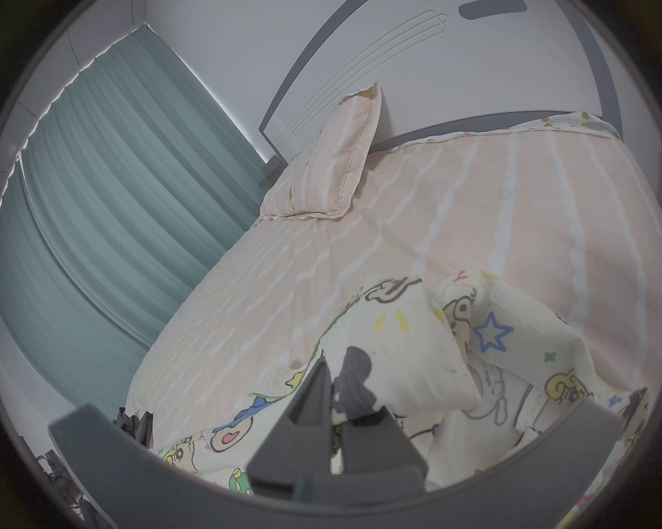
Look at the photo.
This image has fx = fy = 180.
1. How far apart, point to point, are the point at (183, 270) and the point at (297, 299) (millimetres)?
around 1354 millimetres
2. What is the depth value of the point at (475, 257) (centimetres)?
around 13.4 centimetres
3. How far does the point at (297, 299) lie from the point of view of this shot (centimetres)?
around 24.2 centimetres
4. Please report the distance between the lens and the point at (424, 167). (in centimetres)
around 29.5 centimetres
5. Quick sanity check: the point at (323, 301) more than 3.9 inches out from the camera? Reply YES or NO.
YES
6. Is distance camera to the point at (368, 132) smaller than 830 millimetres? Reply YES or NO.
YES
